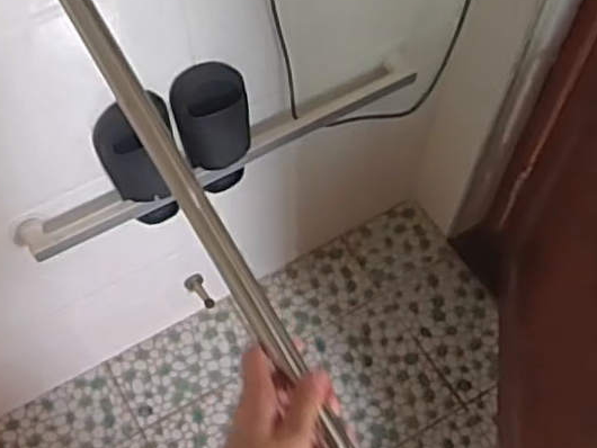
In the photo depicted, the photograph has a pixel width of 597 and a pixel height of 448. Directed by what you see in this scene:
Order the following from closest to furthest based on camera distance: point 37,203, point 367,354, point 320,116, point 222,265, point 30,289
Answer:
point 222,265 < point 37,203 < point 320,116 < point 30,289 < point 367,354

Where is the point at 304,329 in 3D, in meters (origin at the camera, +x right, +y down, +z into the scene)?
(0.014, 0.239, 1.604)

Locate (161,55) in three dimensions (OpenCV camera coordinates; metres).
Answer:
(-0.182, -0.219, 0.983)

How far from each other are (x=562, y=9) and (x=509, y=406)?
745 millimetres

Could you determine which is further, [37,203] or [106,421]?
[106,421]

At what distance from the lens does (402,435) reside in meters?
1.482

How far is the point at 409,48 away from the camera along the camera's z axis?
1.256 m

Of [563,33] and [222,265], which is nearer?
[222,265]

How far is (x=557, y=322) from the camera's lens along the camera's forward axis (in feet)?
4.442

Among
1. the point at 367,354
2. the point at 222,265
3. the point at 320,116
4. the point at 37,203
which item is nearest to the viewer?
the point at 222,265

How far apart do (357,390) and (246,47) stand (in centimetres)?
79.6

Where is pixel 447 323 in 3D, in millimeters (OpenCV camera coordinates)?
(338, 229, 1630)

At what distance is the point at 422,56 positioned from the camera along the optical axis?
1251mm

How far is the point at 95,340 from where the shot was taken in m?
1.535

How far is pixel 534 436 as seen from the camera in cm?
139.1

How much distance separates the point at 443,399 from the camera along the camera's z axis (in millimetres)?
1527

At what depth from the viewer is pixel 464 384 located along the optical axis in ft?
5.084

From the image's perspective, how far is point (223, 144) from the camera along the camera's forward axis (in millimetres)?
1107

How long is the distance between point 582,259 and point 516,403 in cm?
33.2

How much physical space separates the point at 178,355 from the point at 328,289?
1.214 ft

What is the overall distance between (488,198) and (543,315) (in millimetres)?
316

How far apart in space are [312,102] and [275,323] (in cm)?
78.3

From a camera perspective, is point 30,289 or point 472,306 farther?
point 472,306
